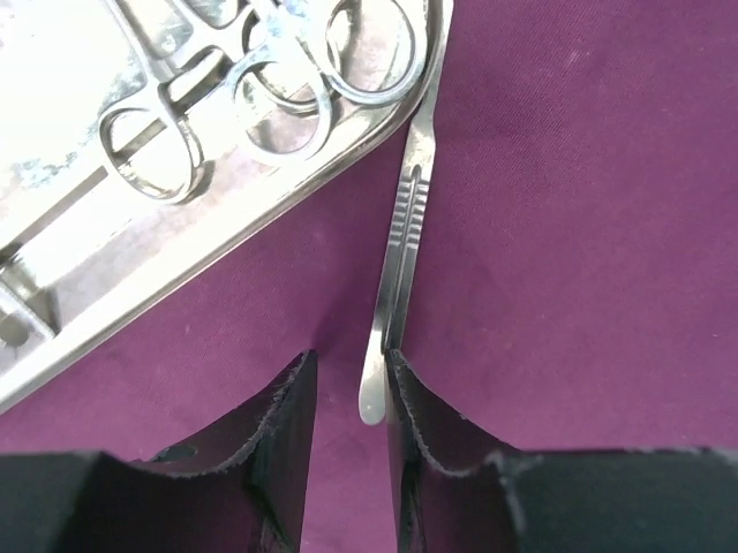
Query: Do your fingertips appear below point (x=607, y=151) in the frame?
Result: yes
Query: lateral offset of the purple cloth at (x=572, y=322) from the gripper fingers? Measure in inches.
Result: 2.9 inches right
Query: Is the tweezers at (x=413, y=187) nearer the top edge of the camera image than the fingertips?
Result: yes
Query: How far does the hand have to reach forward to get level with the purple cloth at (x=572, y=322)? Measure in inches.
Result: roughly 0.3 inches
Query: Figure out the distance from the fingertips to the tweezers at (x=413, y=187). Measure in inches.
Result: roughly 2.3 inches
